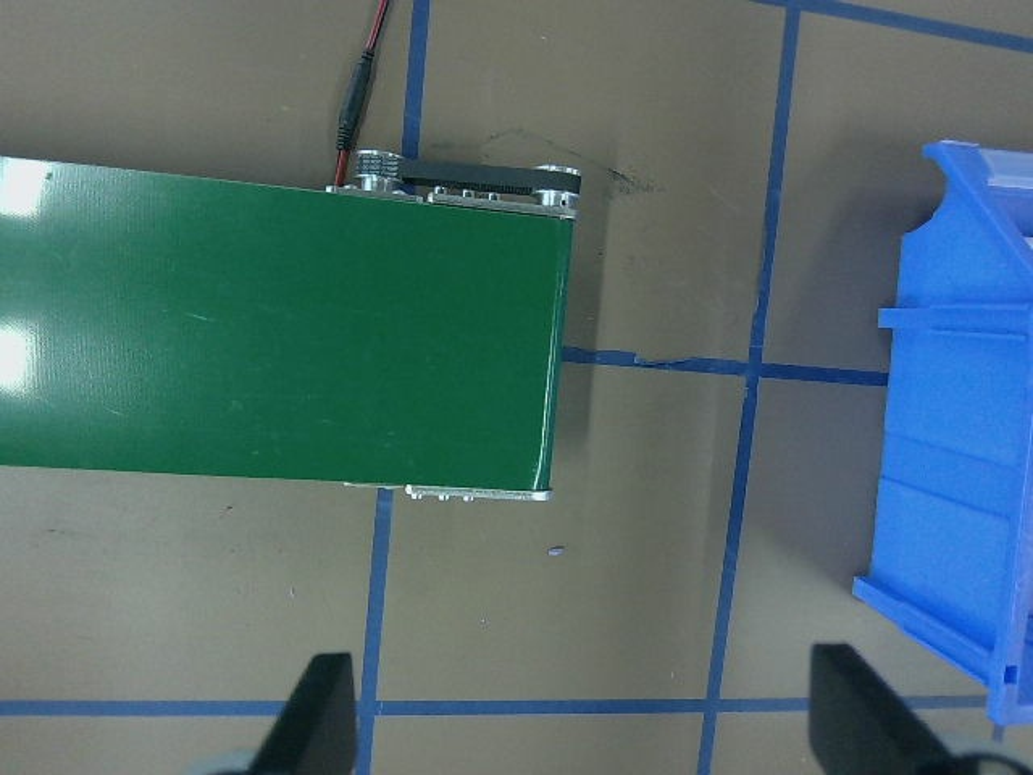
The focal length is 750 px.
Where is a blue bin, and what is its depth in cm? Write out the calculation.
Pixel: (953, 552)
Endpoints: (943, 142), (943, 656)
Span in pixels = 656 - 142 = 514 px
True span ≈ 31.0 cm
Distance from the camera = focal length * true span / span in pixels = 750 * 31.0 / 514 = 45.2 cm
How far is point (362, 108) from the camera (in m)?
0.44
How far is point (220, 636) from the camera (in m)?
0.46
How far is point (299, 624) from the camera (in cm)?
46.5
